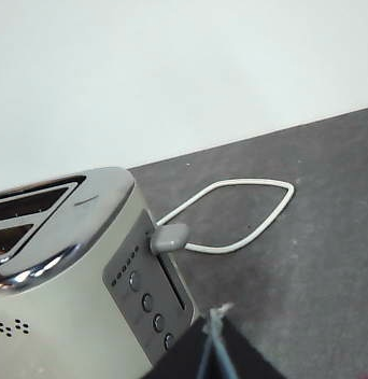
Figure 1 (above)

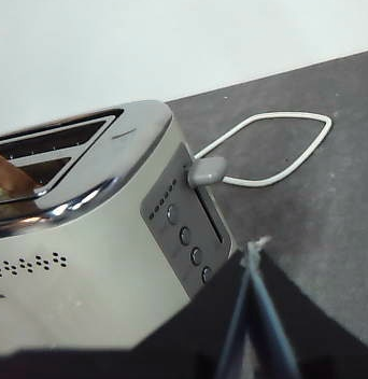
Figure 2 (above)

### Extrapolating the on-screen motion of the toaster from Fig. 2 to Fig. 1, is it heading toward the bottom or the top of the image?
the bottom

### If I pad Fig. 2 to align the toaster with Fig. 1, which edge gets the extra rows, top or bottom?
top

